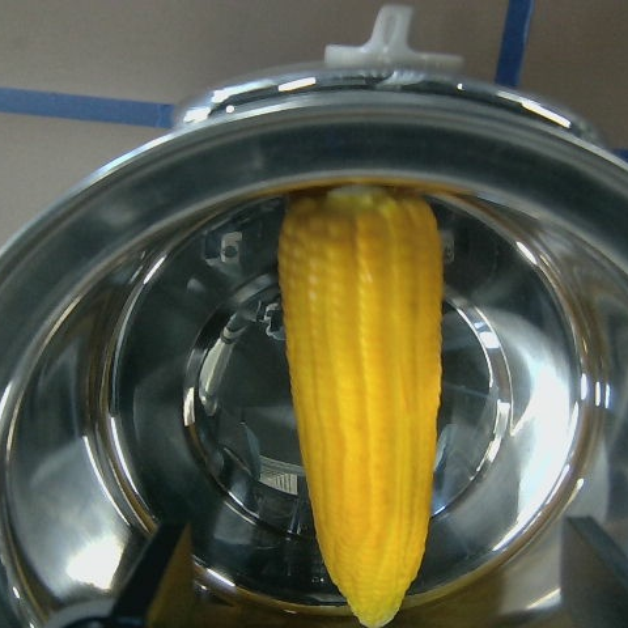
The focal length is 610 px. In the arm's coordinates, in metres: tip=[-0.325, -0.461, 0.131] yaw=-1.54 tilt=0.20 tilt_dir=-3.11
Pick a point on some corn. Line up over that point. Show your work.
Corn: at (360, 255)
Where the gripper would land: (362, 462)
Offset right in the picture ≈ -0.001 m
Offset up in the picture ≈ 0.069 m
Picture right, in the arm's axes = (cos(yaw), sin(yaw)) = (cos(-1.54), sin(-1.54)) = (0.031, -1.000)
Picture up, in the arm's axes = (-sin(yaw), cos(yaw)) = (1.000, 0.031)
Move = offset right × picture right + offset up × picture up = -0.001 × (0.031, -1.000) + 0.069 × (1.000, 0.031) = (0.069, 0.003) m
Target = tip + move = (-0.325, -0.461) + (0.069, 0.003) = (-0.256, -0.458) m
Distance to move = √(0.069² + 0.003²) = 0.069 m
Already lined up (within 0.02 m)? 0.069 ≥ 0.02, so no
